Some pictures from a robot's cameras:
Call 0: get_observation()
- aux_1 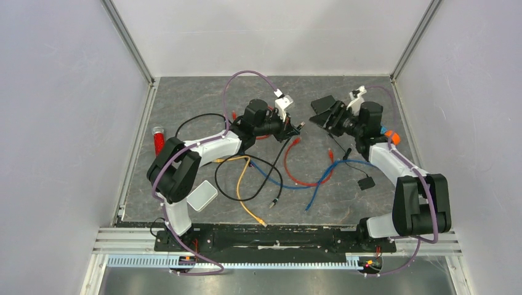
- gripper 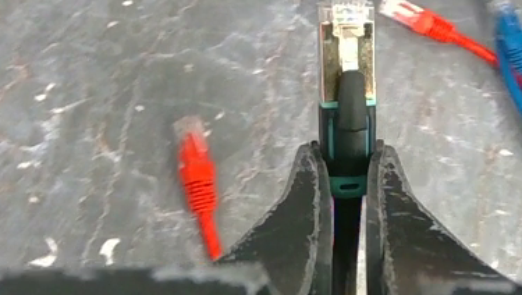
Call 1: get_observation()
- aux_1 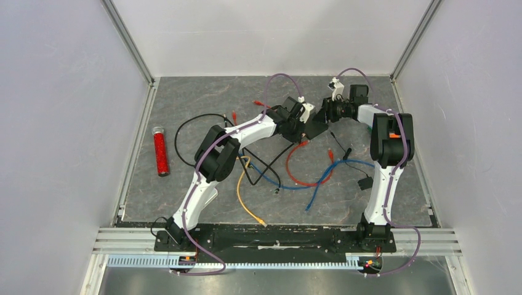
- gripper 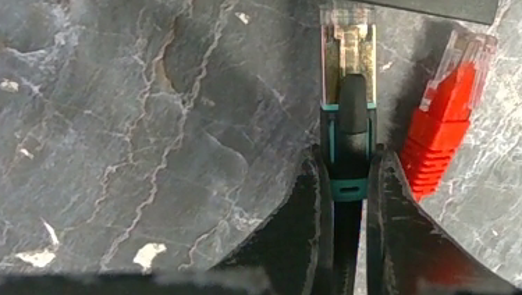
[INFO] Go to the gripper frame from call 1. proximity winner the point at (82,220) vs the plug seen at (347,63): plug seen at (347,63)
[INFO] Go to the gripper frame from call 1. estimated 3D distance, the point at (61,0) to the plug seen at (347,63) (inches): 2.5
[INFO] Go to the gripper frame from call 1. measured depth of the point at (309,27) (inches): 5.6
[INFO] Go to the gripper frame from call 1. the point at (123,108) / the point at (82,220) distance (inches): 1.2
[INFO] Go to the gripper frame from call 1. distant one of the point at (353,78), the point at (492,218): point at (492,218)
